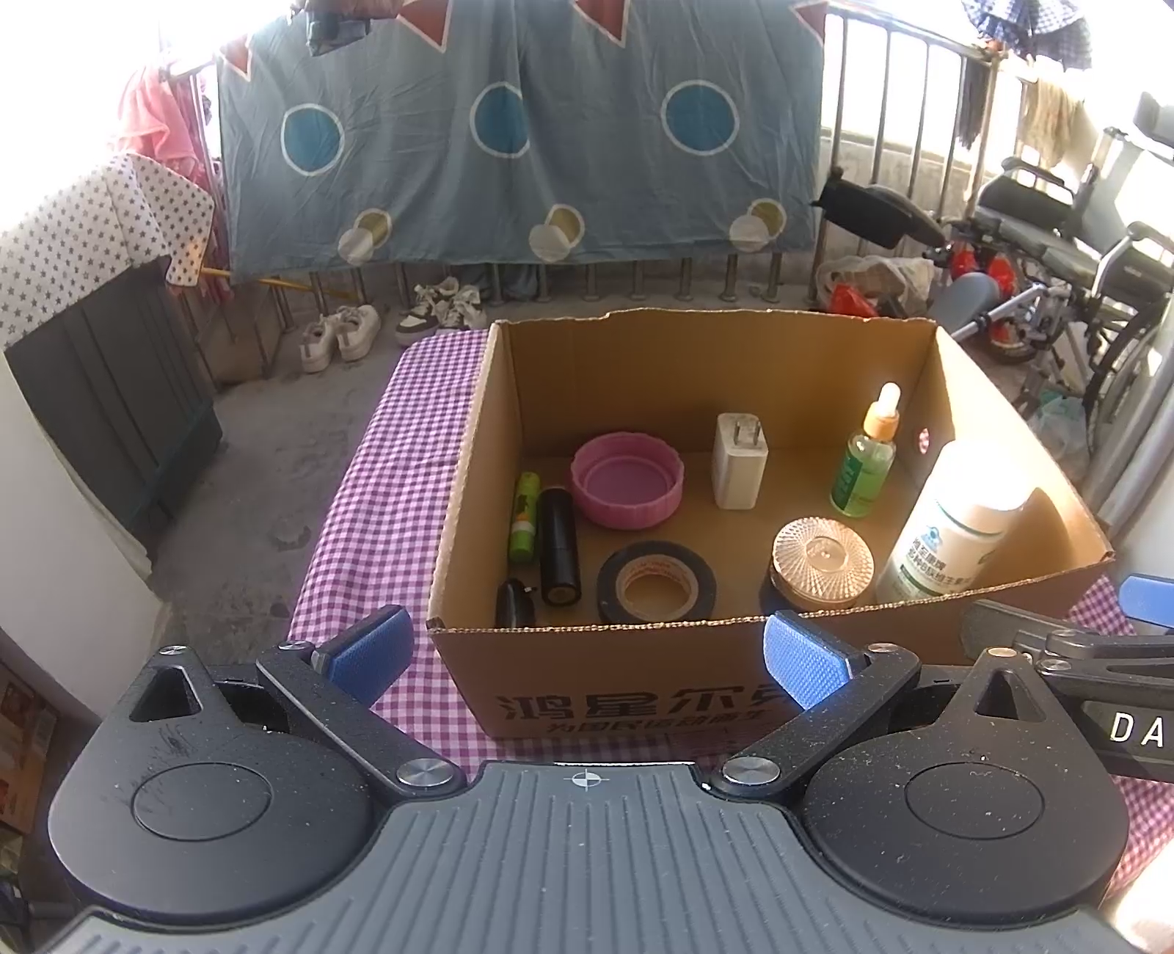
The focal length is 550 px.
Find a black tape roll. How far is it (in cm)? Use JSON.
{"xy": [655, 583], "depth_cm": 28.4}
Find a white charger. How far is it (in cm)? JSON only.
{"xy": [739, 460], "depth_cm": 30.2}
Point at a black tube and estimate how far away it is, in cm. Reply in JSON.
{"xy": [560, 547], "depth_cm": 28.8}
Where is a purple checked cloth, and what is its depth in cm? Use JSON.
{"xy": [382, 506], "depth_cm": 35.8}
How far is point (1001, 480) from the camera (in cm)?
19.9
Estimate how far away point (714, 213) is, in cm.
133.9
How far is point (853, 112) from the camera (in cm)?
115.4
